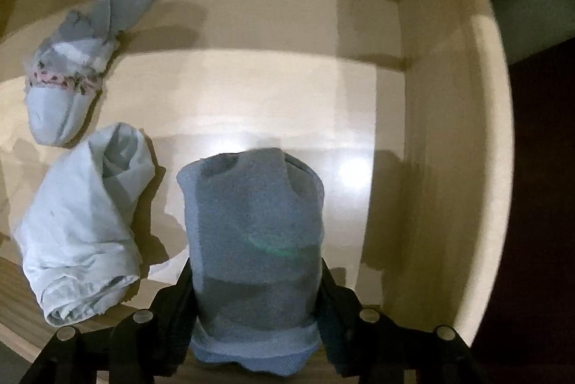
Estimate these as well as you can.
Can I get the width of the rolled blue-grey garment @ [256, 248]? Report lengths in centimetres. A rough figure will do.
4 cm.

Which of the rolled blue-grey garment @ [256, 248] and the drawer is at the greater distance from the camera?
The drawer.

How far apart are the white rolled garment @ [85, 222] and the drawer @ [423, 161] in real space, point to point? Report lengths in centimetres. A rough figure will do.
16 cm.

